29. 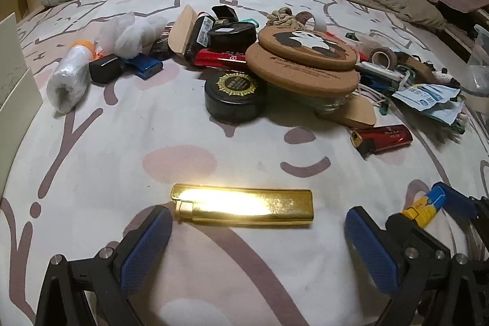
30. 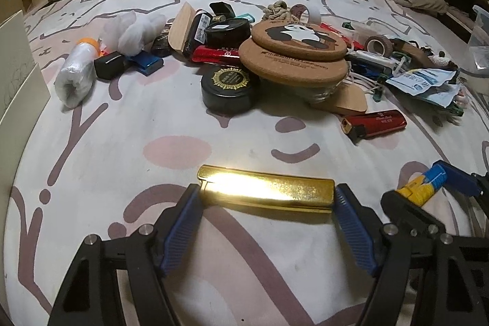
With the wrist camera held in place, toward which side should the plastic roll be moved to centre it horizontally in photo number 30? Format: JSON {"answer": "left"}
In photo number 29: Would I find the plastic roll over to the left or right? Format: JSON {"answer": "right"}
